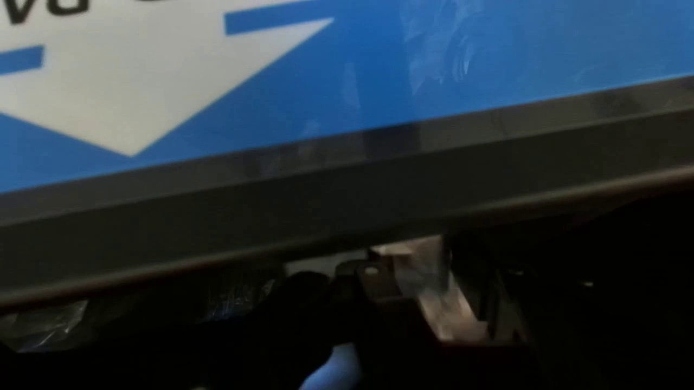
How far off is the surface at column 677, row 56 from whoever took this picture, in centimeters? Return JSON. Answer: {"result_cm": 9.3}
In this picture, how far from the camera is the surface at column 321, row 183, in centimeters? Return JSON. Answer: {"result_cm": 8.8}
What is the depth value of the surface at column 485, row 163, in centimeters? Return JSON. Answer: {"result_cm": 8.8}
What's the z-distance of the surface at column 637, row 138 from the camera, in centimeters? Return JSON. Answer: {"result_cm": 8.8}
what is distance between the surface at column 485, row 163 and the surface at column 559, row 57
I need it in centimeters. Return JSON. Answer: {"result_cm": 3.3}
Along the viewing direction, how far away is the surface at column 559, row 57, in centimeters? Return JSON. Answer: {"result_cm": 9.4}
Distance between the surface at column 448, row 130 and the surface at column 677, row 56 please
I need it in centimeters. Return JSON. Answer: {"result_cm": 5.7}
